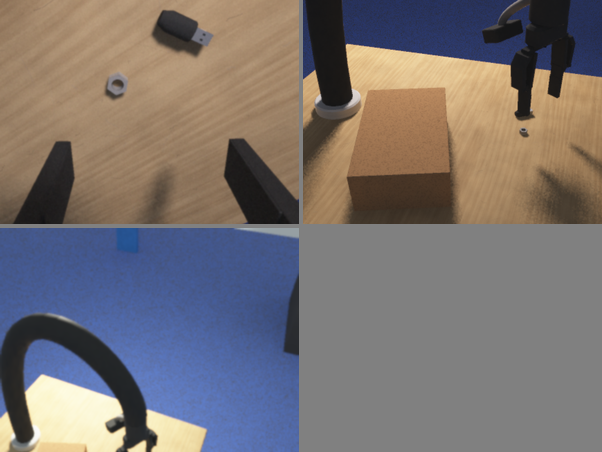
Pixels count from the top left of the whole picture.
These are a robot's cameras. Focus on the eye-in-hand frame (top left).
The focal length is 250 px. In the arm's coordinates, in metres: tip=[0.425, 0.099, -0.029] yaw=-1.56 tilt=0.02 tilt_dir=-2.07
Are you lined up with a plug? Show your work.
Plug: at (183, 27)
Spot straight below the gripper: (139, 100)
Gap right in the picture ≈ 0.025 m
Gap up in the picture ≈ 0.053 m
Picture right, in the arm's axes = (cos(yaw), sin(yaw)) = (cos(-1.56), sin(-1.56)) = (0.011, -1.000)
Picture up, in the arm's axes = (-sin(yaw), cos(yaw)) = (1.000, 0.011)
Move = gap right * picture right + gap up * picture up = 0.025 * (0.011, -1.000) + 0.053 * (1.000, 0.011) = (0.053, -0.024) m
Target = tip + move = (0.425, 0.099) + (0.053, -0.024) = (0.478, 0.075) m
Distance to move = sqrt(0.053^2 + (-0.024)^2) = 0.058 m
Lined up (within 0.02 m)? 0.058 >= 0.02, so no
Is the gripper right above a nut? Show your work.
Nut: at (117, 89)
Spot straight below the gripper: (139, 100)
Gap right in the picture ≈ -0.016 m
Gap up in the picture ≈ 0.011 m
Picture right, in the arm's axes = (cos(yaw), sin(yaw)) = (cos(-1.56), sin(-1.56)) = (0.011, -1.000)
Picture up, in the arm's axes = (-sin(yaw), cos(yaw)) = (1.000, 0.011)
Move = gap right * picture right + gap up * picture up = -0.016 * (0.011, -1.000) + 0.011 * (1.000, 0.011) = (0.011, 0.016) m
Target = tip + move = (0.425, 0.099) + (0.011, 0.016) = (0.436, 0.115) m
Distance to move = sqrt(0.011^2 + 0.016^2) = 0.019 m
Lined up (within 0.02 m)? 0.019 < 0.02, so yes
